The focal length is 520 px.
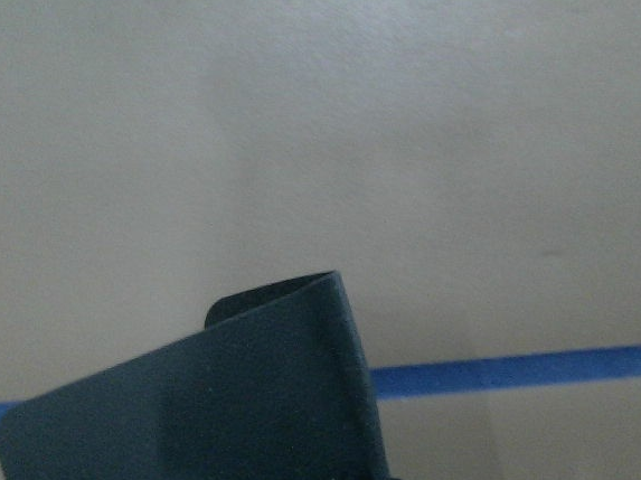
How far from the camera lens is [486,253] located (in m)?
0.172

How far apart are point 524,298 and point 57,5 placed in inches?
7.86

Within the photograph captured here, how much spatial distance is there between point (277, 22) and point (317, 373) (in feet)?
0.399

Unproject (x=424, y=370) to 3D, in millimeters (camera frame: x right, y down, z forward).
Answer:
(35, 44, 174)

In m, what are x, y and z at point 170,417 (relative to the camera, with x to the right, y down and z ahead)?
(-0.045, 0.053, 0.157)

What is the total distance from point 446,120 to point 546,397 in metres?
0.098

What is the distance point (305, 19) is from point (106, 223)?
0.335 feet

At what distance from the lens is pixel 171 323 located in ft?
0.604

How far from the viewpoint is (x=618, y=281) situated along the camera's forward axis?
0.544ft

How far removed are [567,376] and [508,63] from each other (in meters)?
0.106

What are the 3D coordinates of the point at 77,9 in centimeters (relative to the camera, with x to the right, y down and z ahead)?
(-9.1, -8.7, 19.4)

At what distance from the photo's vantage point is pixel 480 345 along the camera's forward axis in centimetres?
17.1

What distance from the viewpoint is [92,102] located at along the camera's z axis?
191 millimetres

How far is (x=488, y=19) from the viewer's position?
175 mm

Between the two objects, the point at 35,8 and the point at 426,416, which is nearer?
the point at 426,416

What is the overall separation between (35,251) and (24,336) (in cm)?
3.1

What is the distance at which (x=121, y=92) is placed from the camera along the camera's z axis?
190mm

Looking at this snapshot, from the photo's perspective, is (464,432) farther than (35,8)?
No

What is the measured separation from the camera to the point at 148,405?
0.522 feet

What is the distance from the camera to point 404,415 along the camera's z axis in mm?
174
